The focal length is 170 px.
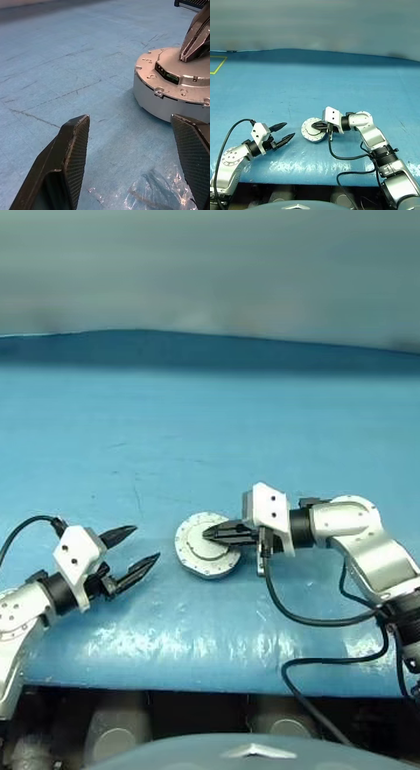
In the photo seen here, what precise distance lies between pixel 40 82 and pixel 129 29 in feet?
0.738

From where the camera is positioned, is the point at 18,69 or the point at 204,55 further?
the point at 18,69

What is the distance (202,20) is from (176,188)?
5.65 inches

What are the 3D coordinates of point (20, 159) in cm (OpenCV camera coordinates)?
(-6.4, 4.2, 13.4)

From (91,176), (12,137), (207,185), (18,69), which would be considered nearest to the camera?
(207,185)

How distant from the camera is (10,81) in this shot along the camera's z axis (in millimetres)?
218

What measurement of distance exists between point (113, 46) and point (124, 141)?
0.638 feet

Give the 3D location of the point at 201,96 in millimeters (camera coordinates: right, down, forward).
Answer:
(73, -7, 124)

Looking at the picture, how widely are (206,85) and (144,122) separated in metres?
0.060

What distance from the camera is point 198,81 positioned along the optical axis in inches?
5.15

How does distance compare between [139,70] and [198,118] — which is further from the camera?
[139,70]

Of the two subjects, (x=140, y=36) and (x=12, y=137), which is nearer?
(x=12, y=137)

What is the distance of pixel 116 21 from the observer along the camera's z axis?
393mm

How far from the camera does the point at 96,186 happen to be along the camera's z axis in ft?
0.373

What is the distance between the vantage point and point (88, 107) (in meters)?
0.175

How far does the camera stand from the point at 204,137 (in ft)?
0.226

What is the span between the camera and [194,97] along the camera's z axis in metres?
0.124

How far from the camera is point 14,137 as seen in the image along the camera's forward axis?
15.1 cm

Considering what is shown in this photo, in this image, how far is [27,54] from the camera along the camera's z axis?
0.901 ft

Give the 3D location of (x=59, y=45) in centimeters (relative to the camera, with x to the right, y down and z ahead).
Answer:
(-7.7, -10.2, 29.8)

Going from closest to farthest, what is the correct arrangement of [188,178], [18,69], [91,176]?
[188,178] → [91,176] → [18,69]

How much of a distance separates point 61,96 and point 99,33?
0.659 ft

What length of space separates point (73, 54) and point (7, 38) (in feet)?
0.499
